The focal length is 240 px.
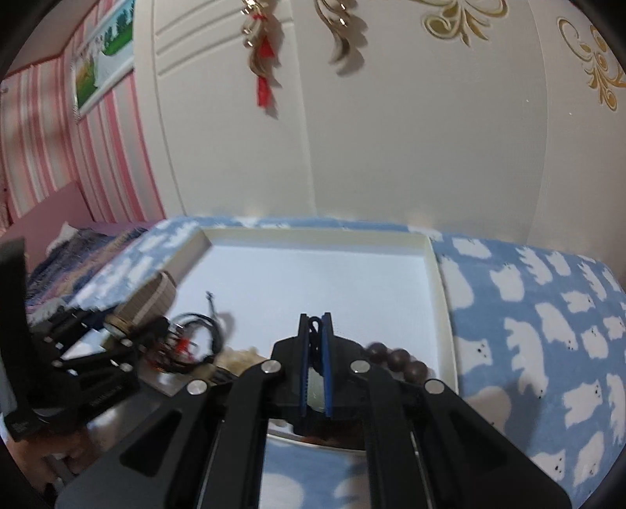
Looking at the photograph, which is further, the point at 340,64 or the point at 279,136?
the point at 279,136

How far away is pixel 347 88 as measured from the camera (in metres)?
0.269

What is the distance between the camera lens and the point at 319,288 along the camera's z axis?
10.35 inches

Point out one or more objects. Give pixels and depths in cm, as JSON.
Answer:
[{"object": "watch", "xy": [153, 302], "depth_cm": 16.4}]

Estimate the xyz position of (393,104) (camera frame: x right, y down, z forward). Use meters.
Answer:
(0.108, -0.207, 0.266)

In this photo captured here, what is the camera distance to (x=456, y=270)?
0.857 ft

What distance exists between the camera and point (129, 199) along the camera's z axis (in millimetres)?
1384

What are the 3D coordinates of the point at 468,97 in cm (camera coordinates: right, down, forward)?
(21.3, -22.0, 22.5)

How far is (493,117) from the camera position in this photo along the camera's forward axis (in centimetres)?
22.6

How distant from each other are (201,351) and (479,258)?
356mm

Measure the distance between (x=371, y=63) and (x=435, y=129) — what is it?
12.6 centimetres

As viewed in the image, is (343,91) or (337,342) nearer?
(337,342)

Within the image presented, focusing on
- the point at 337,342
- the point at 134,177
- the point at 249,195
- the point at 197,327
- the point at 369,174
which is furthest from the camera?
the point at 134,177

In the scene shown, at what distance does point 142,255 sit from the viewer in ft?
1.197

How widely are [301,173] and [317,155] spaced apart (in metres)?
0.041

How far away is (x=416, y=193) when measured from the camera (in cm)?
33.0

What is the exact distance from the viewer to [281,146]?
0.351 metres
